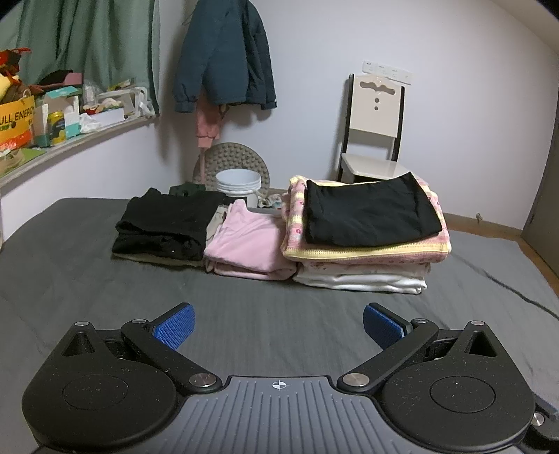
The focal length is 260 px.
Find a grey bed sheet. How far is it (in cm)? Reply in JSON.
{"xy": [61, 276], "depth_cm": 33.5}
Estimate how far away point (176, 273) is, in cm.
38.9
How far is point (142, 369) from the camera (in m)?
0.058
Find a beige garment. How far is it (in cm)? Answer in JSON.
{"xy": [216, 221], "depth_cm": 44.9}
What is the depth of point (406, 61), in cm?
113.4
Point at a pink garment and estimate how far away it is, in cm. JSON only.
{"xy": [243, 248], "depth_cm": 39.2}
